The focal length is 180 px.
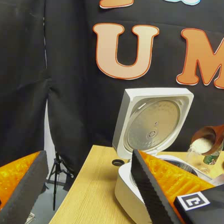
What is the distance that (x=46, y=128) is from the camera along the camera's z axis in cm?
107.9

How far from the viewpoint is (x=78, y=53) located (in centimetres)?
91.3

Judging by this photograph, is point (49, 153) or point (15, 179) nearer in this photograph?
point (15, 179)

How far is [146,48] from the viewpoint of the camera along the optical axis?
0.806 metres

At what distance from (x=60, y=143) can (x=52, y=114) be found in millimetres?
239

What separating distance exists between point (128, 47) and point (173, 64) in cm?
24.2

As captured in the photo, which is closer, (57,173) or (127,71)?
(127,71)

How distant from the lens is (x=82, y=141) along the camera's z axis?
45.32 inches

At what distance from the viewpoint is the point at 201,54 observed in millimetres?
756

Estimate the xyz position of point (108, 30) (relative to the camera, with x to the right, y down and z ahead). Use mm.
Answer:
(-11, -458, 804)

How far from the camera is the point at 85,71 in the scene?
95.6cm

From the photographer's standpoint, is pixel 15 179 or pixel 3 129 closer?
pixel 15 179

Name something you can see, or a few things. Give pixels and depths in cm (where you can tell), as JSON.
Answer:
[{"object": "rice cooker", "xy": [133, 199], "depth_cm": 40.3}, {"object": "wooden spoon", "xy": [214, 135]}]

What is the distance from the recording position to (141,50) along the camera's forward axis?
0.814 meters

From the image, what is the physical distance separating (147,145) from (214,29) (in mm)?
715

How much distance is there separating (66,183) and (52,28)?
4.127 feet

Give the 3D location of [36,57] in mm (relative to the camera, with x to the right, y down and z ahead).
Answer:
(-382, -303, 800)

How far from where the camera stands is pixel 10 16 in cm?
52.7
